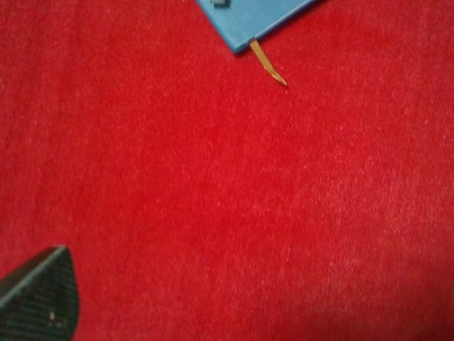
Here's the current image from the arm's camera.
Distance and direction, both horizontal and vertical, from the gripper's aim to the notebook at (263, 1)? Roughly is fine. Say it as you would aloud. right one centimetre; up five centimetres
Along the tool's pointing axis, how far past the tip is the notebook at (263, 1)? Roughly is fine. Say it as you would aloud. twenty-eight centimetres
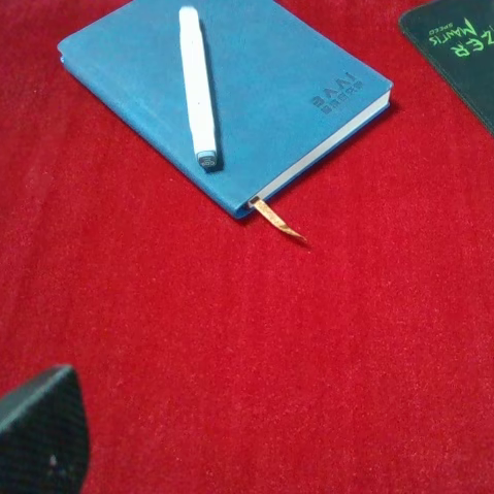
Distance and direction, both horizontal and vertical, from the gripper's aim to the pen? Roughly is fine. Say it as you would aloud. left nine centimetres; up three centimetres
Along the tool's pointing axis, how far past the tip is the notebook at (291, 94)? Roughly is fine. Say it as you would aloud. thirty-six centimetres
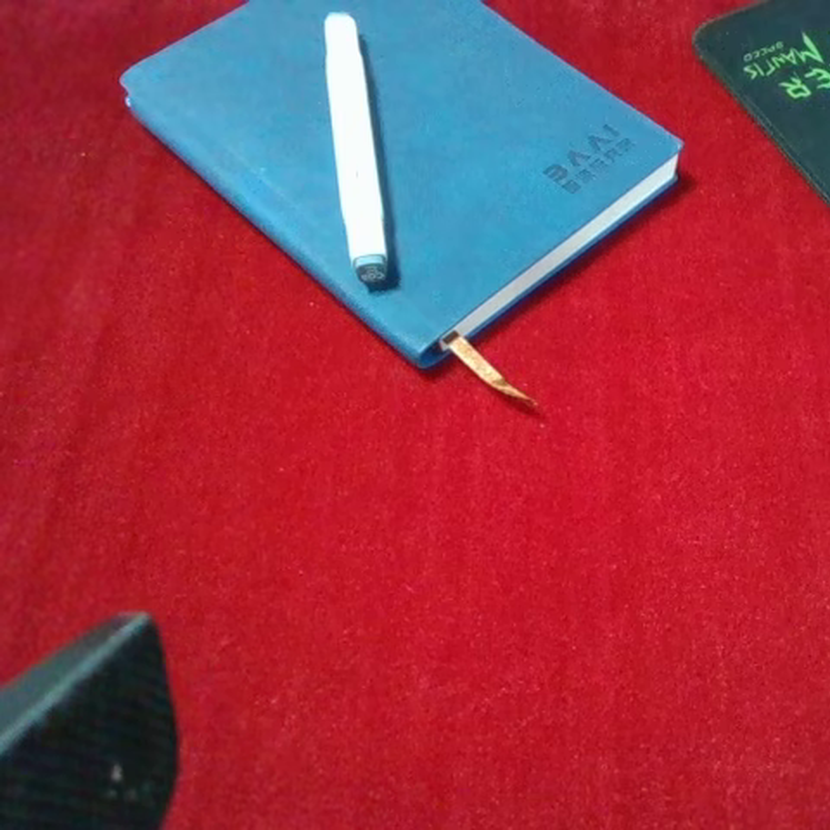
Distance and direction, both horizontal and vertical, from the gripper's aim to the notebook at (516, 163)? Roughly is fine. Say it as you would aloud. left two centimetres; up zero centimetres
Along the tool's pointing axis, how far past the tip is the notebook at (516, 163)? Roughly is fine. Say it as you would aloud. thirty-five centimetres
